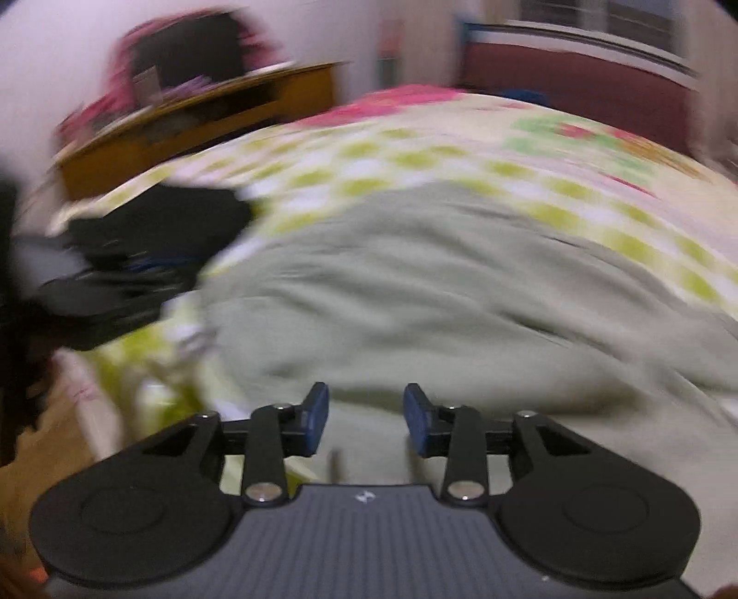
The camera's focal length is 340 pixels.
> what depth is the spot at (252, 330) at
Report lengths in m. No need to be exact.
0.28 metres
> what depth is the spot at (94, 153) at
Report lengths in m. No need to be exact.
0.86 metres
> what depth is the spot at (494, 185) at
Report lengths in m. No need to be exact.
0.47 metres
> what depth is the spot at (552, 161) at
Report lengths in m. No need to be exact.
0.54 metres
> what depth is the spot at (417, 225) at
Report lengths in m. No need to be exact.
0.35 metres
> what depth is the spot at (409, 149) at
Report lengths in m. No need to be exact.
0.55 metres
